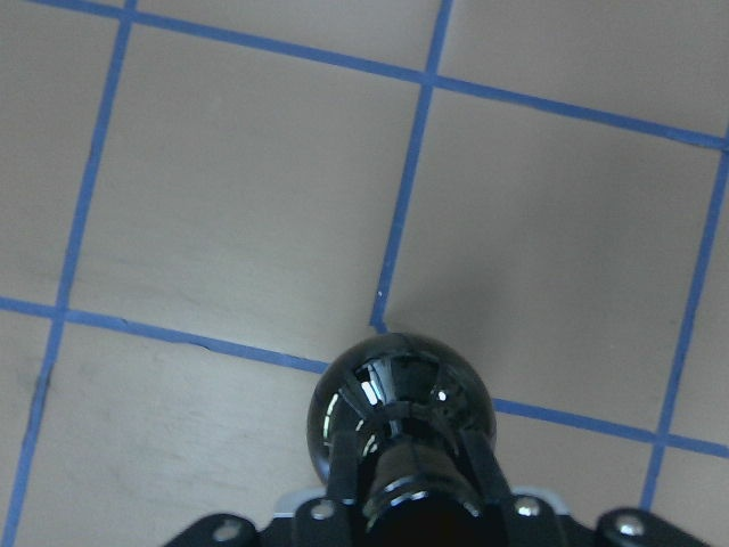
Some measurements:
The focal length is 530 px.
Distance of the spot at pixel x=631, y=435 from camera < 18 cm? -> no
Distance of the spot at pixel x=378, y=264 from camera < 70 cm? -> yes
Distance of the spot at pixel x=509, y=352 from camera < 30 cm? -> no
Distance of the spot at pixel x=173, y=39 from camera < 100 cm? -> yes
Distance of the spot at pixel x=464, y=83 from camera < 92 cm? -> yes
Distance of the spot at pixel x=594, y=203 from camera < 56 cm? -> yes
